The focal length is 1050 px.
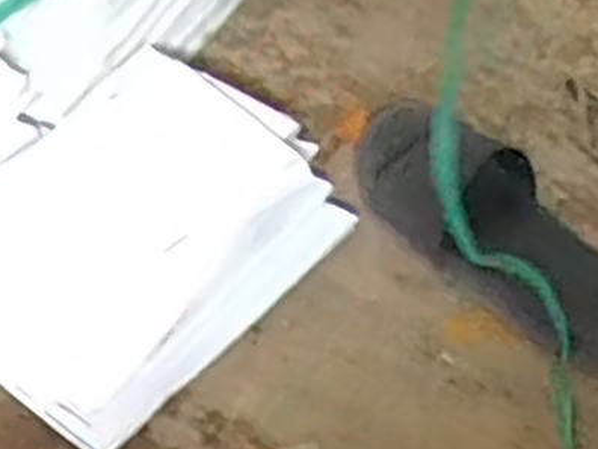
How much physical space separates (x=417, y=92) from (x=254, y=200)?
0.27 m

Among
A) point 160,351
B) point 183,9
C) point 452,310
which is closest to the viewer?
point 160,351

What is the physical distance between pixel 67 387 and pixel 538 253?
0.36m

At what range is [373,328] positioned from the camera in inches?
31.04

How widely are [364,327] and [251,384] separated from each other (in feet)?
0.32

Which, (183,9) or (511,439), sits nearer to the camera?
(511,439)

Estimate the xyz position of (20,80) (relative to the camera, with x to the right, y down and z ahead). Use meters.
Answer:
(-0.211, -0.108, 0.799)

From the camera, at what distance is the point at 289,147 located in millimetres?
752

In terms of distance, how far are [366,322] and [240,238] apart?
0.12 metres

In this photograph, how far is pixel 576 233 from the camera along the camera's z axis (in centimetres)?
83.5

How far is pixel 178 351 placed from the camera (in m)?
0.72

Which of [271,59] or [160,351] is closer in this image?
[160,351]

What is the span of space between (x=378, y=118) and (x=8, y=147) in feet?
1.07

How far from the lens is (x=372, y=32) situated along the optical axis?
1004mm

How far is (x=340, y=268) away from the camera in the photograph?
0.81 metres

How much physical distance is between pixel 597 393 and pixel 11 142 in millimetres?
474

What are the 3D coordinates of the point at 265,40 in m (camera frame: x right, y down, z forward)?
(-0.032, -0.173, 0.992)

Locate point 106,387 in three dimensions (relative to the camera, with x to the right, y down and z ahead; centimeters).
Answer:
(-12.8, 10.9, 69.5)

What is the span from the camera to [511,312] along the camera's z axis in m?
0.78

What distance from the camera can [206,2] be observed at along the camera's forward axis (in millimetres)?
979

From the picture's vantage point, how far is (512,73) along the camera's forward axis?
3.170 ft

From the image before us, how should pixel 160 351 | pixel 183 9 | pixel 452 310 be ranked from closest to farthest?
pixel 160 351 → pixel 452 310 → pixel 183 9
